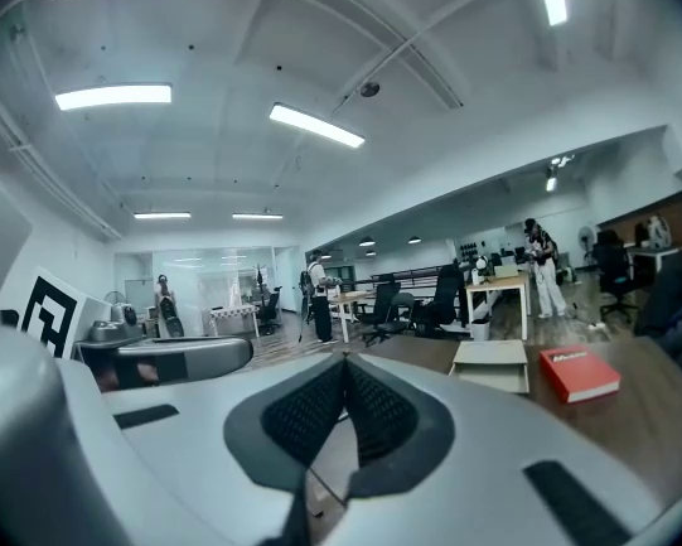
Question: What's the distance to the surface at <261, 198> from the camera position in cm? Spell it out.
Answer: Four hundred fifty-six centimetres.

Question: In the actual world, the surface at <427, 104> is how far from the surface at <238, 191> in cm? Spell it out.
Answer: Four hundred seventeen centimetres.

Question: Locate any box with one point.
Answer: <494, 366>

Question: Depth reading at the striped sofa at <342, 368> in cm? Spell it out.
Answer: Can't see any striped sofa.

